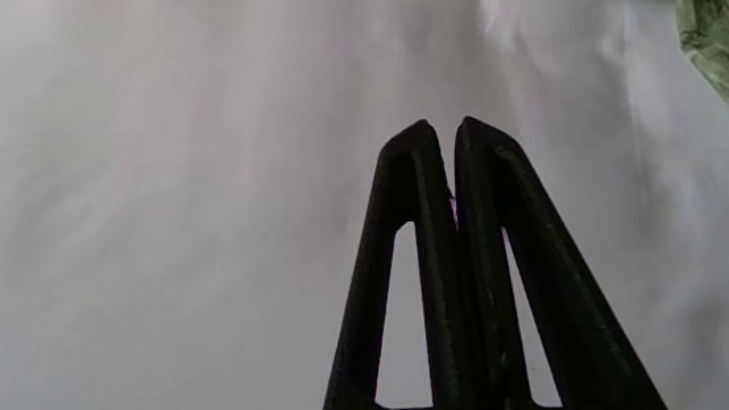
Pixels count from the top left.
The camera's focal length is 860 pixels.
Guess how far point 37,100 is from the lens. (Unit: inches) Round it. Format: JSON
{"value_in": 16}
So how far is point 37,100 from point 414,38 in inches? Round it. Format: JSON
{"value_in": 7}
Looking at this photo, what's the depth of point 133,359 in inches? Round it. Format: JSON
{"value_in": 12}
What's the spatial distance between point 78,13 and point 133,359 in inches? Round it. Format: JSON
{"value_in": 8}
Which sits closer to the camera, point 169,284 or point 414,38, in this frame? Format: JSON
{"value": "point 169,284"}
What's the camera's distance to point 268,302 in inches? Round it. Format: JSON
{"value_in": 13}
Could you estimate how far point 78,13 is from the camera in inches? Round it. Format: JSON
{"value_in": 17}
